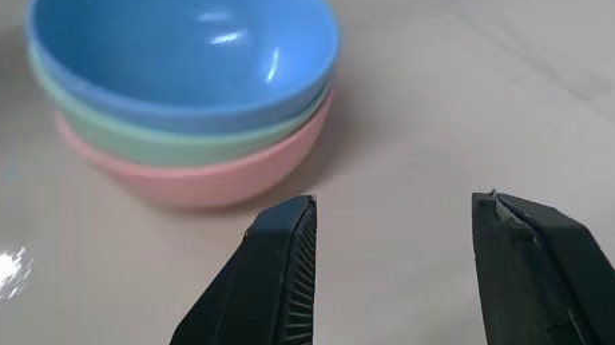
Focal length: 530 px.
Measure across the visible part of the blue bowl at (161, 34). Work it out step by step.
Actual size ≈ 12.9 cm
Edges: (28, 13), (333, 63)
Size in the image = sqrt((333 - 28)^2 + (63 - 13)^2) = 309 px
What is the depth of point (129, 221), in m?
0.256
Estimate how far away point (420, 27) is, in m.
0.376
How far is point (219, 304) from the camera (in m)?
0.066
